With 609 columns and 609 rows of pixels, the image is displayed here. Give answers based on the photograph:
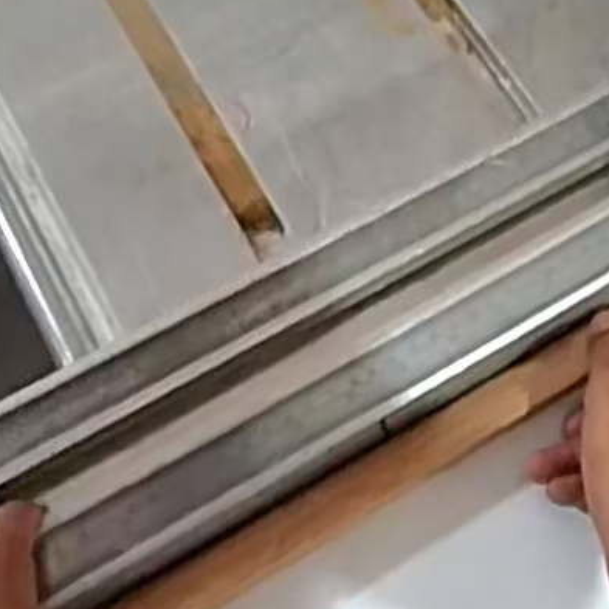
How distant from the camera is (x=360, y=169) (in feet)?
1.88

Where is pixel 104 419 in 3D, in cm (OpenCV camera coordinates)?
(-7.9, 4.5, 46.8)

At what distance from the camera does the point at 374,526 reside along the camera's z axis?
49.4cm

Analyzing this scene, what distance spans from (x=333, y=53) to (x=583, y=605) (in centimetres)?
31.1

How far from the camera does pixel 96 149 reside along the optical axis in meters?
0.58

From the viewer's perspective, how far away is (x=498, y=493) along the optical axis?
496 millimetres

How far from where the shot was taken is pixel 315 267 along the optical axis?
48.3cm

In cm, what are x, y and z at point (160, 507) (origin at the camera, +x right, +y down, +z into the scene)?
(-5.6, 8.0, 46.3)

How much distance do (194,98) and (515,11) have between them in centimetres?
18.3

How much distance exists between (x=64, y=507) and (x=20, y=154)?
0.23 m

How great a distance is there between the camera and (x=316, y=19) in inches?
23.92

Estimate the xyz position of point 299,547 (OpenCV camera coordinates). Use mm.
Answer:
(-1, 104, 491)

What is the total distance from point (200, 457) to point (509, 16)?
0.30m

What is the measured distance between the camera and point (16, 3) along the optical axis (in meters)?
0.62

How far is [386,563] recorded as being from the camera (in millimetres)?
492

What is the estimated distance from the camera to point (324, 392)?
47.0 cm
